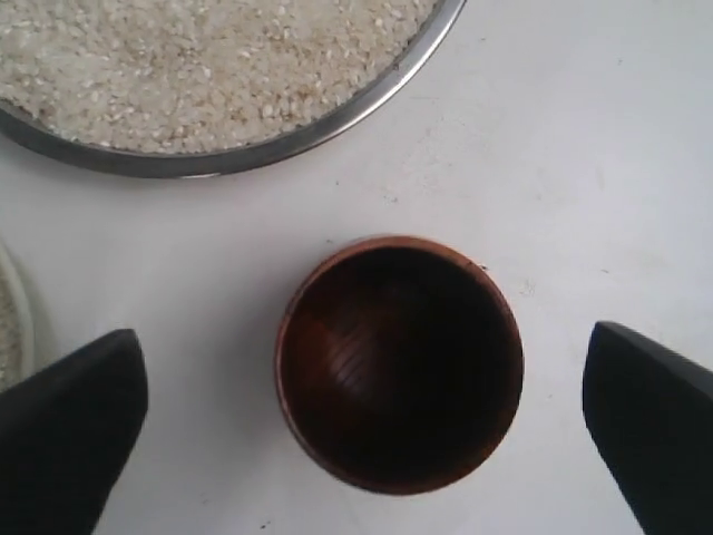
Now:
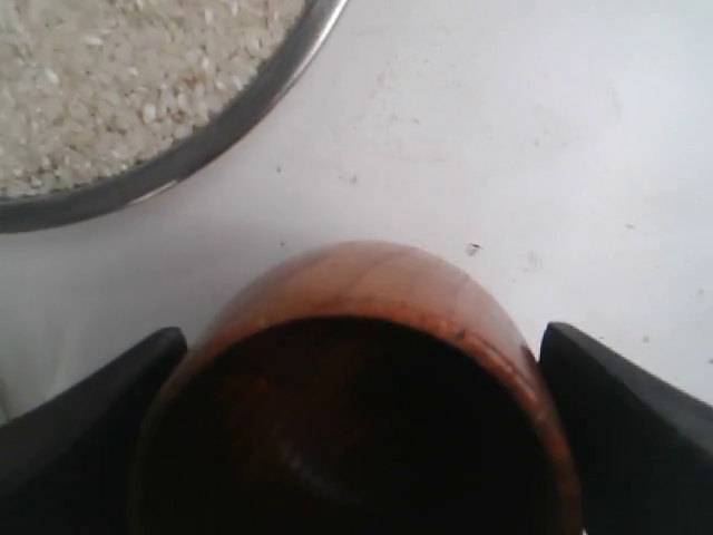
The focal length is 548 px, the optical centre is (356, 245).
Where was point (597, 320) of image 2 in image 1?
[571, 346]
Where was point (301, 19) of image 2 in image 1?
[390, 68]
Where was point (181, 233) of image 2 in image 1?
[250, 218]
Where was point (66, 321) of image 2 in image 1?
[136, 274]
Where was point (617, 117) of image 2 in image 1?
[599, 189]
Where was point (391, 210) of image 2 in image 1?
[420, 229]
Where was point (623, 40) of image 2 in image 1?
[608, 136]
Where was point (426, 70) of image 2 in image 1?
[462, 131]
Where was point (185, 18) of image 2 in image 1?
[311, 52]
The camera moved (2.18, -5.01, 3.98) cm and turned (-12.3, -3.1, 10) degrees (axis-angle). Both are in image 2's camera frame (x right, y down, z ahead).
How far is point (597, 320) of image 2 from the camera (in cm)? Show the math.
Match in image 1: (571, 346)
Lens distortion: small
Corrected for the turn = (571, 346) rotated by (12.3, 3.1, -10) degrees = (608, 187)
Disparity in y = 187 - 320 = -133 px
Pixels from centre = 187 - 245 = -58 px
Depth = (focal length * move down - pixels from centre * move ahead) / disparity = (548 * (-5.01) - (-58) * 3.98) / (-133) = (-2745.48 - (-230.84)) / (-133) = -2514.64 / (-133) = 18.9 cm
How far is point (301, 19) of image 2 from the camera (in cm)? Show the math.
Match in image 1: (390, 68)
Lens distortion: small
Corrected for the turn = (390, 68) rotated by (12.3, 3.1, -10) degrees = (379, -81)
Disparity in y = -81 - 19 = -100 px
Pixels from centre = -81 - 245 = -326 px
Depth = (focal length * move down - pixels from centre * move ahead) / disparity = (548 * (-5.01) - (-326) * 3.98) / (-100) = (-2745.48 - (-1297.48)) / (-100) = -1448 / (-100) = 14.5 cm
